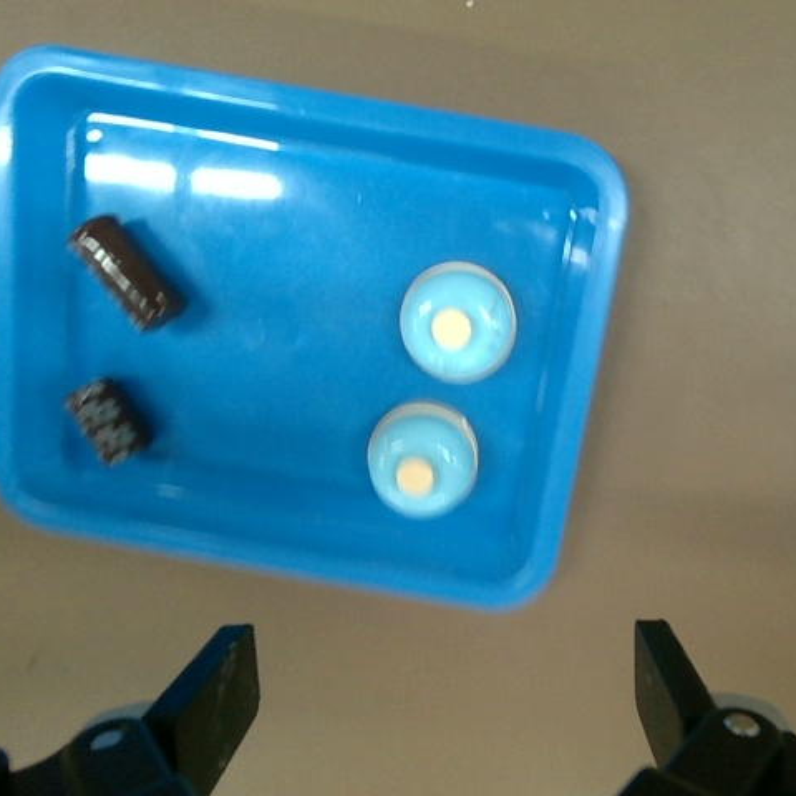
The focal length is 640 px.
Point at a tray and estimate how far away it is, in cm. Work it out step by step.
Pixel: (584, 334)
Endpoints: (239, 565), (319, 92)
Size in the image = sqrt((319 - 239)^2 + (565 - 92)^2) = 480 px
Actual size ≈ 26.6 cm
Distance from the camera = focal length * actual size / size in the image = 640 * 26.6 / 480 = 35.5 cm
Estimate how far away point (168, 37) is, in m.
0.346
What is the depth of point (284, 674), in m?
0.428
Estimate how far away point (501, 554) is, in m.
0.390
